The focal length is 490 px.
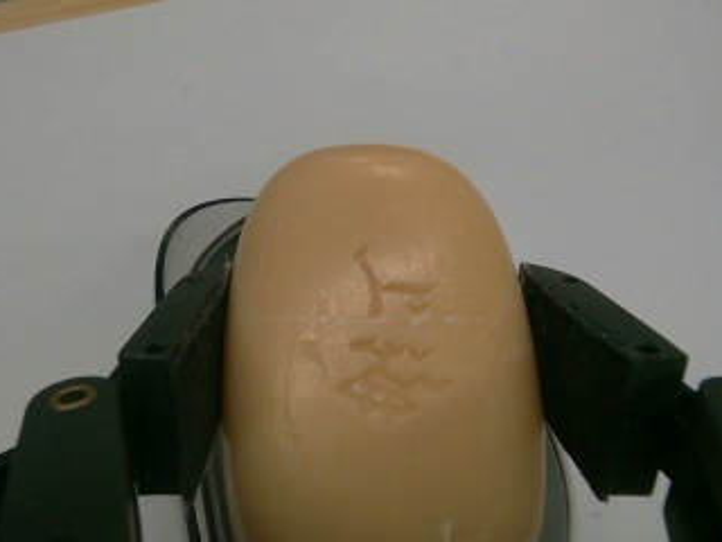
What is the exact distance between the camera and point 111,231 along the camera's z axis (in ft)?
0.657

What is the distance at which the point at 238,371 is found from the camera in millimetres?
75

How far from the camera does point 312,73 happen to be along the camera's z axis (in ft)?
0.840

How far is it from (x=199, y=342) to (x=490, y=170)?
18.1 cm

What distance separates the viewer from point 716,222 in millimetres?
214

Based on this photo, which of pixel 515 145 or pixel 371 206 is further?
pixel 515 145

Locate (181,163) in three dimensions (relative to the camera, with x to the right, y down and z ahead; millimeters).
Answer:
(-83, -50, 221)

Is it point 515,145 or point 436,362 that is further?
point 515,145

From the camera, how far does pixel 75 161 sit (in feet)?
0.721

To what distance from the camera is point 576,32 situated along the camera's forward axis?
0.280m

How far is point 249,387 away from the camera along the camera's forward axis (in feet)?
0.237

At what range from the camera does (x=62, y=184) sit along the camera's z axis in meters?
0.213

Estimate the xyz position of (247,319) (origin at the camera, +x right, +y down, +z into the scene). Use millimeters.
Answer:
(-18, 8, 76)

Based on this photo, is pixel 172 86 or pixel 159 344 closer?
pixel 159 344

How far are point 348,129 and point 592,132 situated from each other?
0.377 ft

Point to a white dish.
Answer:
[183, 231]

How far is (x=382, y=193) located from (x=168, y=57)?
234 mm
